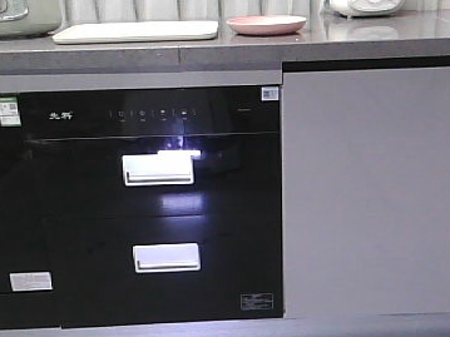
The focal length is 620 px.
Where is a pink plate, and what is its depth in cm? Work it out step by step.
Location: (275, 24)
Endpoints: (231, 27), (304, 24)
Size in pixels = sqrt((304 - 231)^2 + (27 - 24)^2) = 73 px
Physical size: about 17.2 cm
Depth = focal length * physical size / size in pixels = 620 * 17.2 / 73 = 146.1 cm
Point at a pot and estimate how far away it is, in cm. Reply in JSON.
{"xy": [8, 5], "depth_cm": 145.4}
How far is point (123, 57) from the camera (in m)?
1.352
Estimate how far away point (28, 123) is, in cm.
141.5
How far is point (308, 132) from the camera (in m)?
1.447
